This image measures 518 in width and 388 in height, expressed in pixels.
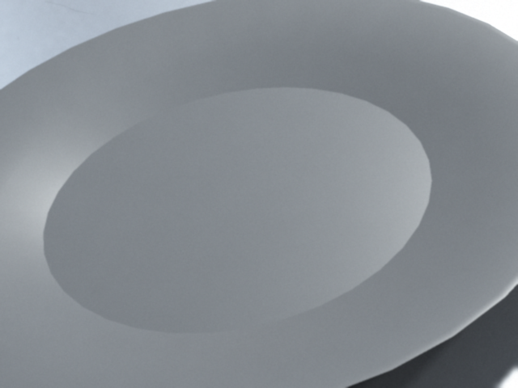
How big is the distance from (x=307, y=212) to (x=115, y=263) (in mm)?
74

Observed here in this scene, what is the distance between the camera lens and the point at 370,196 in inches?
19.93

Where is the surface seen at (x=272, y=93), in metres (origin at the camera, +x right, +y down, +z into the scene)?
(0.006, -0.043, 0.576)

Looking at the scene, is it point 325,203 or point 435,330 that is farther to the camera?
point 325,203

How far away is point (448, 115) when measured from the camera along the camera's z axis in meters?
0.531

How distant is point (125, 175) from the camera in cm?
54.7

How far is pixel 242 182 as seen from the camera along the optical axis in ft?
1.734

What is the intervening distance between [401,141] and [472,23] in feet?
0.223

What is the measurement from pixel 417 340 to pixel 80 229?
0.161 metres

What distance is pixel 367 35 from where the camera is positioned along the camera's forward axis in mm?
581

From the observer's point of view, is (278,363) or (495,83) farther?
(495,83)

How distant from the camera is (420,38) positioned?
0.569 meters

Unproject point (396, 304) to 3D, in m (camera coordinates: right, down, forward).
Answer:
(0.045, 0.037, 0.446)

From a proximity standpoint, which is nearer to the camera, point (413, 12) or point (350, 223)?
point (350, 223)

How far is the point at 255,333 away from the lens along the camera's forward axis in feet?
1.493

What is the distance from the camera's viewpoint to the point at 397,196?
1.652 feet

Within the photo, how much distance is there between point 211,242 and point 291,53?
12.2 cm

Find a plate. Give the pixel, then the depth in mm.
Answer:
[256,196], 519 mm
